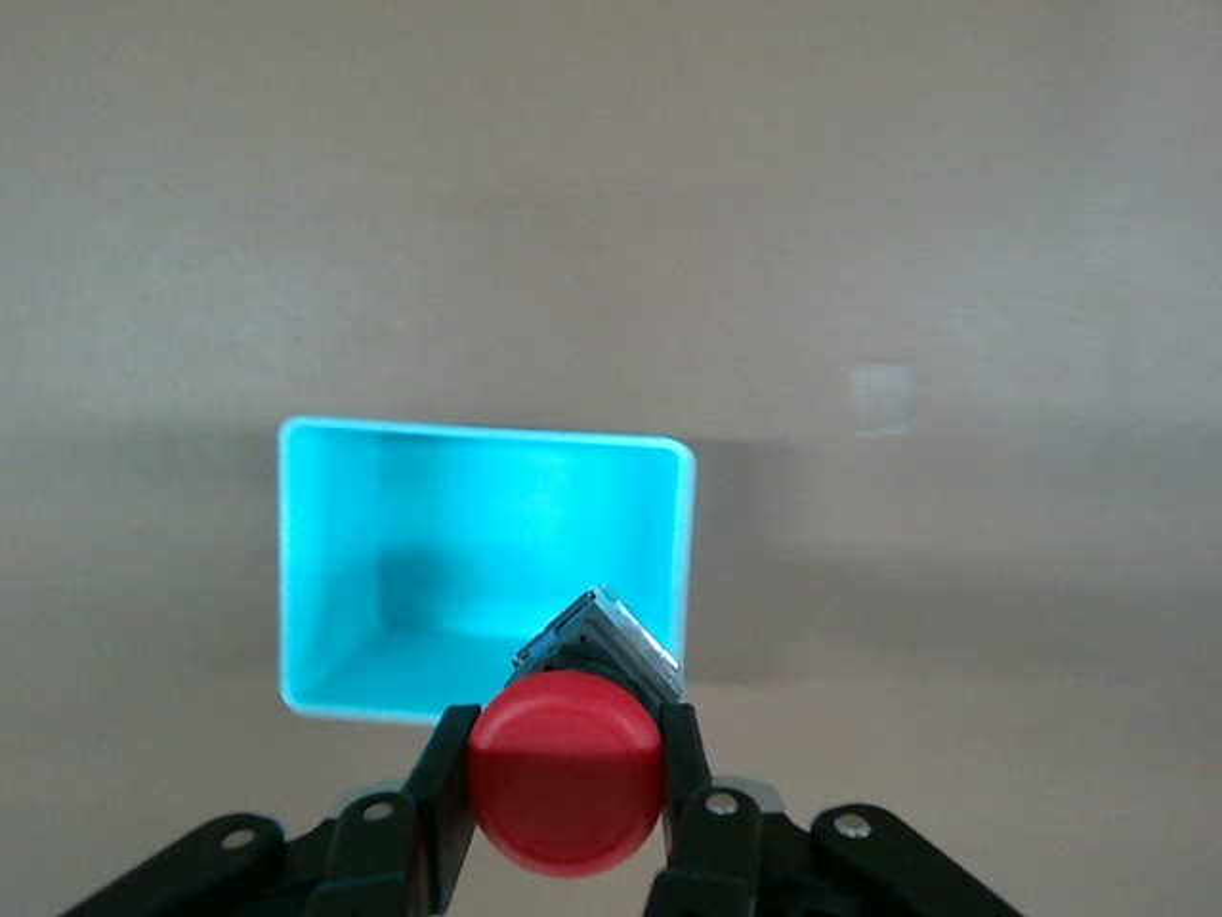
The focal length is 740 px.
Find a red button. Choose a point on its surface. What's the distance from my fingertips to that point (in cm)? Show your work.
Where the fingertips would meet: pixel (570, 746), depth ≈ 16.4 cm
Red button: pixel (566, 749), depth ≈ 13.5 cm
Ahead = object depth - fingertip depth = 13.5 - 16.4 = -2.9 cm
Right of the fingertips ≈ 0.1 cm
Down from the fingertips ≈ -1.0 cm
Straight-line distance = √(ahead² + right² + down²) = √((-2.9)² + 0.1² + (-1.0)²) = 3.1 cm
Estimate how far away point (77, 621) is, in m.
0.345
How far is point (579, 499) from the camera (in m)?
0.325
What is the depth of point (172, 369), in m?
0.328
